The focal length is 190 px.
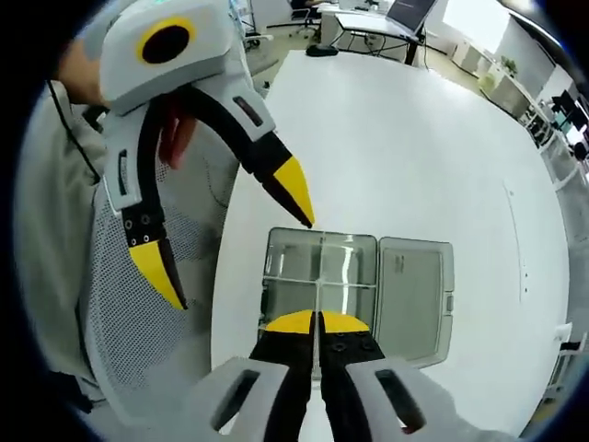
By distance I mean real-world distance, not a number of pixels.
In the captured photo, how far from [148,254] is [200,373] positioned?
9.78 inches

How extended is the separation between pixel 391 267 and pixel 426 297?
0.07m

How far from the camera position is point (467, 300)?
0.21m

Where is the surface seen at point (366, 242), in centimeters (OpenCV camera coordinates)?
(6.4, 2.0, 21.0)

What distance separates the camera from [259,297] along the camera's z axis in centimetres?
22.5

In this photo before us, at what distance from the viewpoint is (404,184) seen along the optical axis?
27.4 centimetres

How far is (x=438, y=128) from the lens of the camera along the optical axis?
323 millimetres

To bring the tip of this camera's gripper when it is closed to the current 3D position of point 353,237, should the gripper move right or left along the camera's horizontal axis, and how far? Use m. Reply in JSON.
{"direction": "right", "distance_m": 0.037}

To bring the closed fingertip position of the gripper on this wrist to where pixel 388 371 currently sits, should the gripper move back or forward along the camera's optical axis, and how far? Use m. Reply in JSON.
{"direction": "back", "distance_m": 0.079}

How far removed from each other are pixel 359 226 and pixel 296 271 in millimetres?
101

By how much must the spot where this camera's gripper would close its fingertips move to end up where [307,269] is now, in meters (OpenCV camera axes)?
(-0.013, 0.000, 0.108)

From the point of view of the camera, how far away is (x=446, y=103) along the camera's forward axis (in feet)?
1.20

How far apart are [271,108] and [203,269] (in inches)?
12.68

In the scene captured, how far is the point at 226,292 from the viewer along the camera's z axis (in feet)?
0.75

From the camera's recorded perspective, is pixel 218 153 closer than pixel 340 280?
No

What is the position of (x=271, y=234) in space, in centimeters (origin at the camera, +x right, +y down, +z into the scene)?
(-4.0, 1.0, 20.4)

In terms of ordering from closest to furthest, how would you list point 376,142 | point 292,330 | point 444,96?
point 292,330
point 376,142
point 444,96

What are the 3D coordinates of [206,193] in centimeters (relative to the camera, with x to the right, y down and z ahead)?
(-15.6, -4.7, 26.5)

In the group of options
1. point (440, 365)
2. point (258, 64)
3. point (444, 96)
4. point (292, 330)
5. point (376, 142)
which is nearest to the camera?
point (292, 330)

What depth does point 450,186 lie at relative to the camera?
274 millimetres

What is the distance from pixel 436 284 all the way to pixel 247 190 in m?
0.30

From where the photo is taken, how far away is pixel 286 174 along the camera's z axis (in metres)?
0.12

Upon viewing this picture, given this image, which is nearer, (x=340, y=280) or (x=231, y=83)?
(x=231, y=83)

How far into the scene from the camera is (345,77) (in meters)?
0.38

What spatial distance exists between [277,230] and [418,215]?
0.666 feet

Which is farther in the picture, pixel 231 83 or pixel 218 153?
pixel 218 153

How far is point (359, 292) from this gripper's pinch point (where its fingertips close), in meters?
0.11
